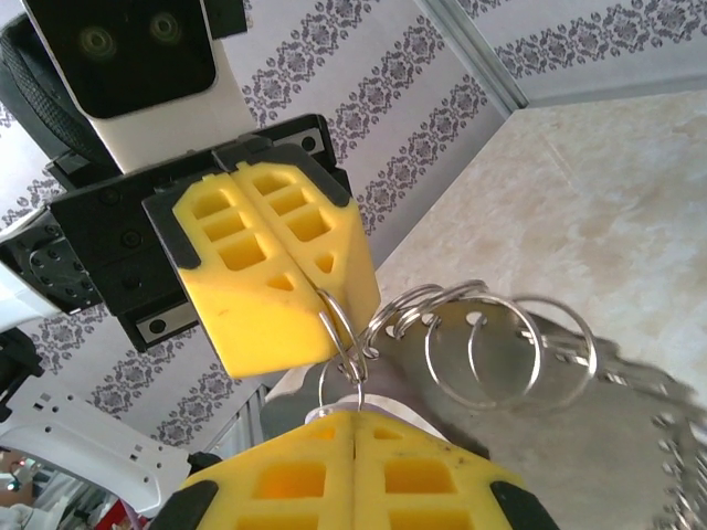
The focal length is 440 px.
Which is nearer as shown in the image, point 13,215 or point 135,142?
point 135,142

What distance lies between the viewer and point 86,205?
13.1 cm

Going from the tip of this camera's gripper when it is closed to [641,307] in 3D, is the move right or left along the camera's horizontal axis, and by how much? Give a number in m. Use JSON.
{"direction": "right", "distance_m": 0.250}

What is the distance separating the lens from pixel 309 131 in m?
0.172

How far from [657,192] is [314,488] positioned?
50.0 cm

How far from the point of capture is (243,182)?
13.0 centimetres

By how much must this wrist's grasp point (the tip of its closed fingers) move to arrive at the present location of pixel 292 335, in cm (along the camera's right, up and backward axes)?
(-1.5, 2.0, -0.8)

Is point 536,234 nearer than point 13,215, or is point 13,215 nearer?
point 536,234

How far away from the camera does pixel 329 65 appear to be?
73.1cm

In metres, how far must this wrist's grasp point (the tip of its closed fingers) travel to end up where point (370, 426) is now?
0.013

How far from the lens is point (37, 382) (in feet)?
1.331

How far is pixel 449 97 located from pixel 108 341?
750mm

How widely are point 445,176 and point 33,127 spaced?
2.397 ft

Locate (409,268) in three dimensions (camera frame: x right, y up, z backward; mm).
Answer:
(91, 1, -714)

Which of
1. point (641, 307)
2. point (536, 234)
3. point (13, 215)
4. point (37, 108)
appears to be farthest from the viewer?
point (13, 215)

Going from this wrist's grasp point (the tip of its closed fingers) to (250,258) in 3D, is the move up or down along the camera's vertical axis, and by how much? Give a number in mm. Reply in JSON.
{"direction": "up", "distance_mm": 38}

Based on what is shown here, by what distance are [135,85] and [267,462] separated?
118 millimetres

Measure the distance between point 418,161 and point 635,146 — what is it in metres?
0.384

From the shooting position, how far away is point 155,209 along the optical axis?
12.2cm

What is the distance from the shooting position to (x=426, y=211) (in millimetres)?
849

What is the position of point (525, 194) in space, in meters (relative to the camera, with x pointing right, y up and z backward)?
(0.240, 0.105, -0.607)

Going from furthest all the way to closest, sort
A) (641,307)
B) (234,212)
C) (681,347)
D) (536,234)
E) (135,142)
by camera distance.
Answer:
(536,234) → (641,307) → (681,347) → (135,142) → (234,212)

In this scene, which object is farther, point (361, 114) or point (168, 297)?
point (361, 114)

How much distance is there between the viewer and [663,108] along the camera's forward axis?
51.0cm

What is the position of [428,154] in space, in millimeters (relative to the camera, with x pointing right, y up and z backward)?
(141, 219, -823)

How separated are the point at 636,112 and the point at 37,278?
64.5cm

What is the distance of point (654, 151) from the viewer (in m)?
0.477
